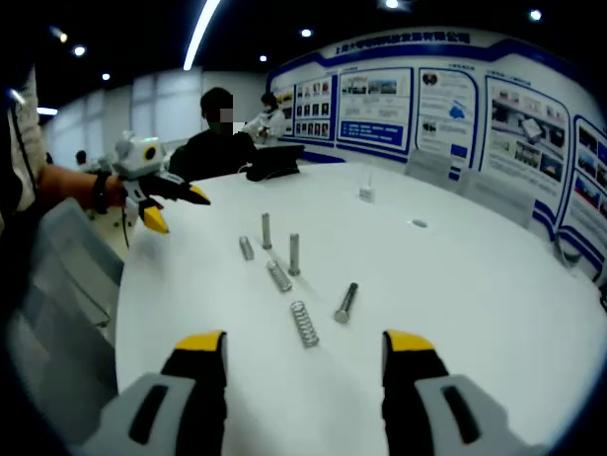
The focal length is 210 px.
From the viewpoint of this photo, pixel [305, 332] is 18 centimeters away.
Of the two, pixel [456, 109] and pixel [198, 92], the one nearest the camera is pixel [456, 109].
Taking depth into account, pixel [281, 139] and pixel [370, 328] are 452 centimeters apart.
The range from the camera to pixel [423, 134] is 177 centimeters.
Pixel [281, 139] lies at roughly 420 centimeters from the camera.
